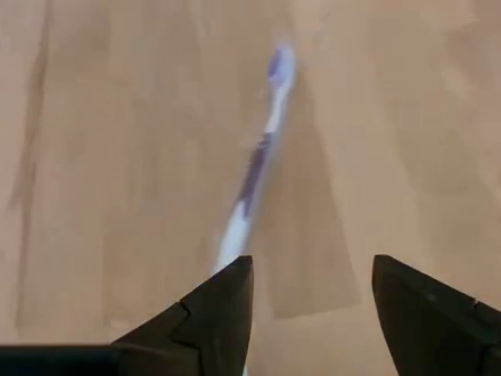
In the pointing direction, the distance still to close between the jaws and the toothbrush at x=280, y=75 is 17.7 centimeters.
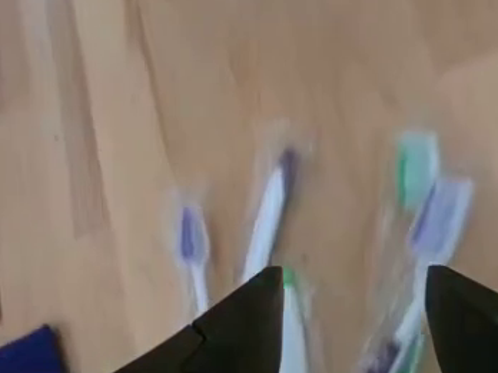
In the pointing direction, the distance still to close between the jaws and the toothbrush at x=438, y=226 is 7.5 centimeters.
